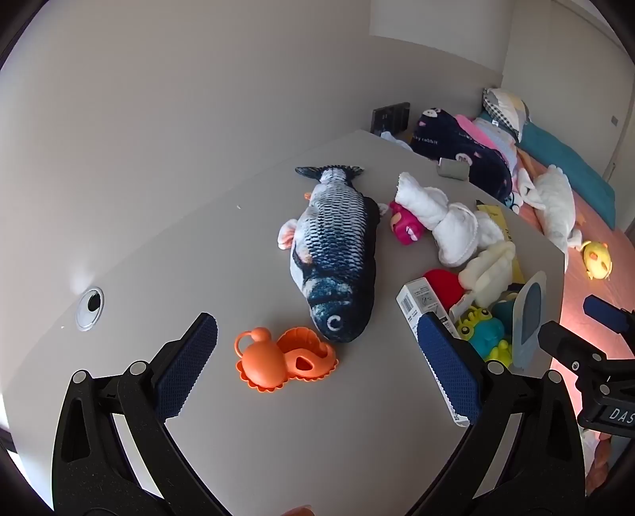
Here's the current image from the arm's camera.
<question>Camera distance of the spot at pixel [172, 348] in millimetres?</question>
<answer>About 75 mm</answer>
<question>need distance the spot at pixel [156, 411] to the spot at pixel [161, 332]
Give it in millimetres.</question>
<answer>About 195 mm</answer>
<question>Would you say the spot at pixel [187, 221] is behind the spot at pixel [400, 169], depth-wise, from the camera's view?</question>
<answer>No</answer>
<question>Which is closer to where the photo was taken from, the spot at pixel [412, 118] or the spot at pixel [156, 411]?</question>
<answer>The spot at pixel [156, 411]</answer>
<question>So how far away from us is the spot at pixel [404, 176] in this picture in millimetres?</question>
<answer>About 226 mm</answer>
